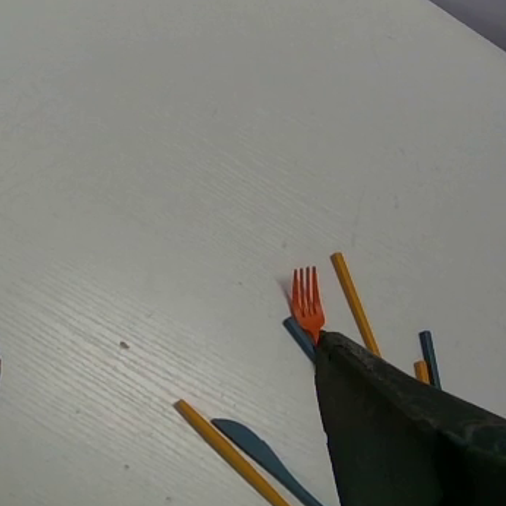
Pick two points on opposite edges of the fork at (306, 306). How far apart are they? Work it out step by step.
Actual span: about 5.4 cm
Endpoints: (300, 269), (312, 337)
Span in pixels = sqrt((312 - 300)^2 + (337 - 269)^2) = 69 px
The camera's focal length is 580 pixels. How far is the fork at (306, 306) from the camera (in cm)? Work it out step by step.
Distance from the camera = focal length * actual span / span in pixels = 580 * 5.4 / 69 = 45.4 cm
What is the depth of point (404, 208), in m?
0.503
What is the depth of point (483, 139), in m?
0.557
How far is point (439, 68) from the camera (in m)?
0.574
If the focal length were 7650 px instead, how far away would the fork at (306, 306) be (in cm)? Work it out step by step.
Distance from the camera = focal length * actual span / span in pixels = 7650 * 5.4 / 69 = 598.7 cm
